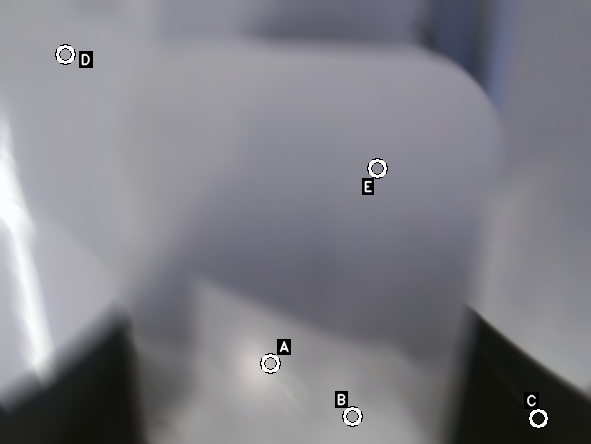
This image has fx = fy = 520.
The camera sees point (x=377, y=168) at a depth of 0.085 m.
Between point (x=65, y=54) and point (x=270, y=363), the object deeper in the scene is point (x=65, y=54).
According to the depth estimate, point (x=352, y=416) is 0.103 m from the camera.
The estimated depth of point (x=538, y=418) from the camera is 0.071 m.
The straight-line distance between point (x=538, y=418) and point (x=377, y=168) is 0.043 m.
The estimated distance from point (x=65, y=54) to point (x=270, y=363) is 0.089 m.
